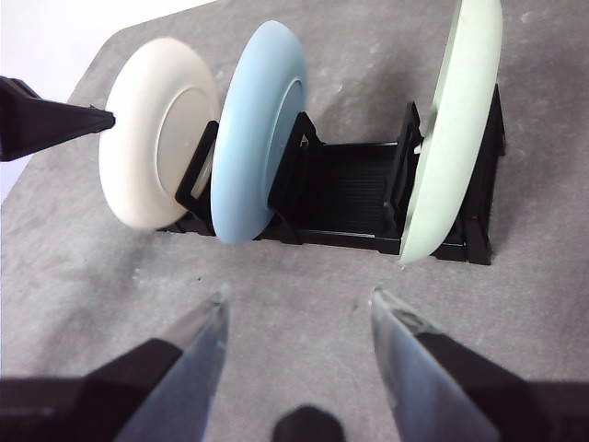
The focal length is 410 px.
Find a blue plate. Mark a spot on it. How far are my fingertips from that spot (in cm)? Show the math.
Where the fingertips would meet: at (301, 299), depth: about 13.4 cm
Blue plate: at (264, 101), depth: about 29.7 cm
Forward = object depth - fingertip depth = 29.7 - 13.4 = 16.3 cm
Right of the fingertips: about -2.7 cm
Down from the fingertips: about -11.0 cm
Straight-line distance = sqrt(forward^2 + right^2 + down^2) = sqrt(16.3^2 + (-2.7)^2 + (-11.0)^2) = 19.8 cm
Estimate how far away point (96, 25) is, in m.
0.94
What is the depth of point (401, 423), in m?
0.11
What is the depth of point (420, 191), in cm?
22.9
